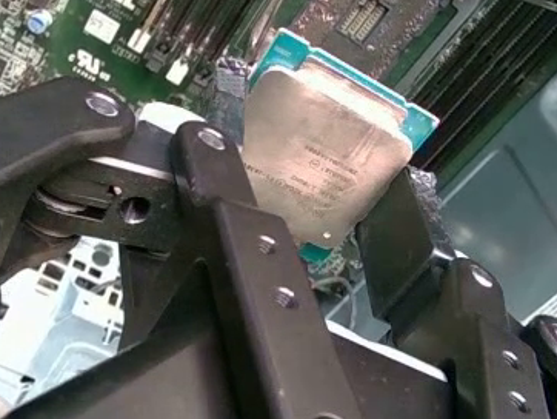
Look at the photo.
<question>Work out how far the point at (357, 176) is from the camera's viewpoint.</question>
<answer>5.9 in</answer>
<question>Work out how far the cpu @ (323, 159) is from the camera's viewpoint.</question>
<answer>5.8 in</answer>
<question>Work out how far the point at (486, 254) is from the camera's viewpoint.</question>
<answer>10.6 in</answer>
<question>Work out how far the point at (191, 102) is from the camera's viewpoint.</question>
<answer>11.5 in</answer>
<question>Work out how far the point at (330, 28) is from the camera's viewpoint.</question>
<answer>10.6 in</answer>
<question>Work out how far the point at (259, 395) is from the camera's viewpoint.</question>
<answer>2.5 in</answer>
